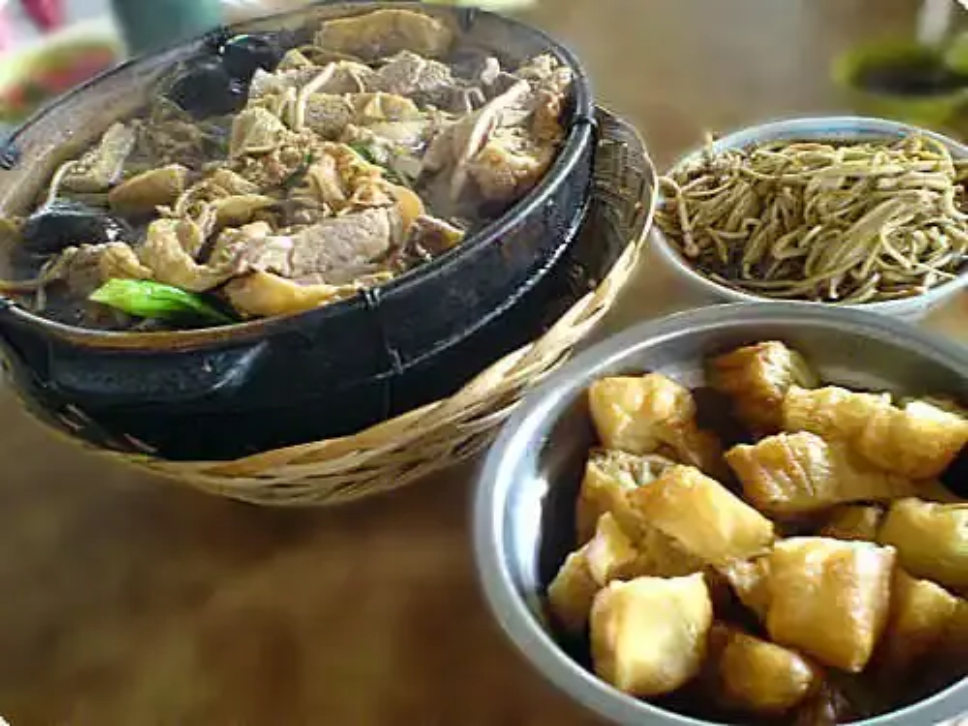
**So how far away from us is point (272, 347) in this picture? Give it in millimetres.**
Roughly 615 mm from the viewpoint.

**distance camera point (852, 337)
Give it in millimetres.**
644 mm.

**distance camera the pot handle at (150, 374)
Give it in millimetres.**
I'd say 619 mm.

**Give me the depth of the fried dough fritter at (810, 475). Give it in millimetres.**
It's about 606 mm away.

**Is the separation between the shiitake mushroom at (70, 229) and the camera under 400 mm? Reply YES or NO.**
NO

**In the actual world, the shiitake mushroom at (70, 229) is how far from the sliced meat piece at (328, 248)? Give it in millimetres.**
About 113 mm.

